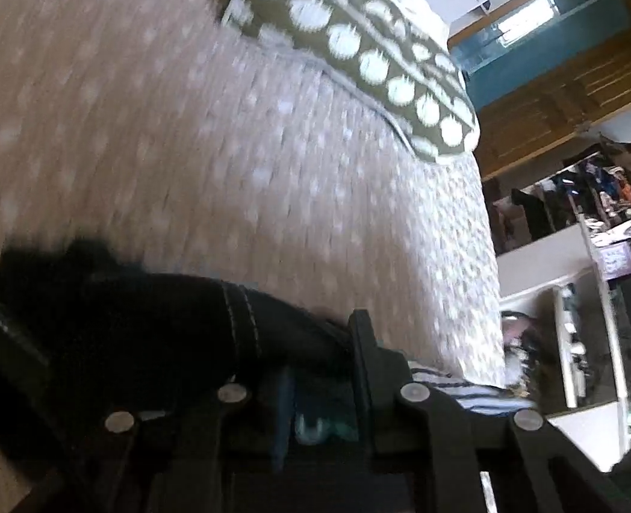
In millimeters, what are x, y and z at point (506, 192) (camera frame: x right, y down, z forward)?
(1296, -415, 2248)

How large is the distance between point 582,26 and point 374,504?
3476 mm

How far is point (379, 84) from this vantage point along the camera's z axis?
38.0 cm

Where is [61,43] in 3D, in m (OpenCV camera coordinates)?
(-0.178, -0.142, 0.179)

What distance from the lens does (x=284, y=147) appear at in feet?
1.011

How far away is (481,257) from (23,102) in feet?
1.902

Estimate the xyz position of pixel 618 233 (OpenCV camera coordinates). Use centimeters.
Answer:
(162.8, -8.3, 150.4)

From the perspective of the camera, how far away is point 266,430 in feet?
0.253

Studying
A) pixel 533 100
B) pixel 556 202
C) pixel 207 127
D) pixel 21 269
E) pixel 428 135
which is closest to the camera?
pixel 21 269

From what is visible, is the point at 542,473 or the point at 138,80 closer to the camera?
the point at 542,473

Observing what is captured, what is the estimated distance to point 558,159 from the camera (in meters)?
1.988

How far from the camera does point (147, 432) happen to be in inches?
2.88

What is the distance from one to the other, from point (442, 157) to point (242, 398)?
0.487m

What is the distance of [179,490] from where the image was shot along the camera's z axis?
5.7cm

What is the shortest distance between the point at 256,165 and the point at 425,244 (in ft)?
0.795

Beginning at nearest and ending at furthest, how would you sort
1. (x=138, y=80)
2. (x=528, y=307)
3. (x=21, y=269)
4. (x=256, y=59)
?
(x=21, y=269) < (x=138, y=80) < (x=256, y=59) < (x=528, y=307)

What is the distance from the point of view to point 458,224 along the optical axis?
1.708 feet

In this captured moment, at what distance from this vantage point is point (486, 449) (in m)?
0.069

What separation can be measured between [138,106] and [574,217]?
2.202m

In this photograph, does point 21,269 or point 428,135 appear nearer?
point 21,269

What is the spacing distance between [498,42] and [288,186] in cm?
315.1

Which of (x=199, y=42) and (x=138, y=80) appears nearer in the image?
(x=138, y=80)

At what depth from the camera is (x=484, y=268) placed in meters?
0.524
